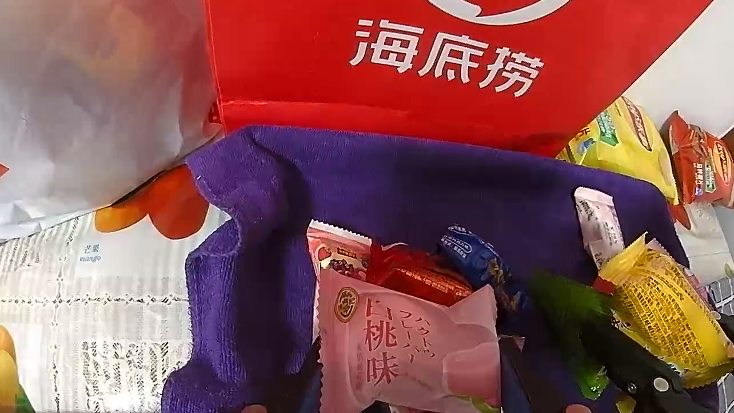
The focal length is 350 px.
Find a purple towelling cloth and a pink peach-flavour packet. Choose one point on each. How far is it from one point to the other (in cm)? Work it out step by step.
Purple towelling cloth: pixel (390, 190), depth ≈ 20.3 cm
Pink peach-flavour packet: pixel (393, 347), depth ≈ 10.2 cm
Gap in the image plane ≈ 6.5 cm
Depth gap = 20.3 − 10.2 = 10.1 cm
Straight-line distance = √(gap in the image plane² + depth gap²) = √(6.5² + 10.1²) = 12.0 cm
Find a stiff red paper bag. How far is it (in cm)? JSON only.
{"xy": [479, 1], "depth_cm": 11.9}
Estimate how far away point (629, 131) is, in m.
0.27
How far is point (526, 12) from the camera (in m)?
0.12
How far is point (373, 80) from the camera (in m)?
0.16
